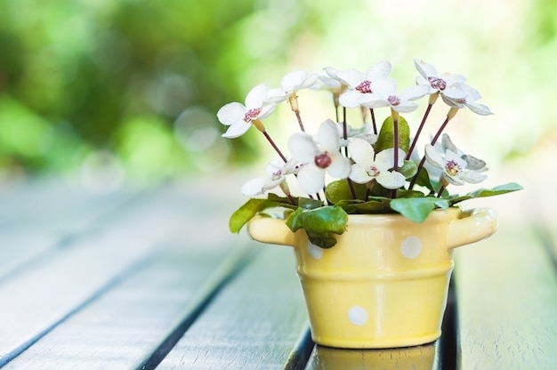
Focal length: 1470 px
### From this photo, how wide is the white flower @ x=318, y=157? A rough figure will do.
It measures about 1 in.

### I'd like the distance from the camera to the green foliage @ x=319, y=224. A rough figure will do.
I'd say 24 in.

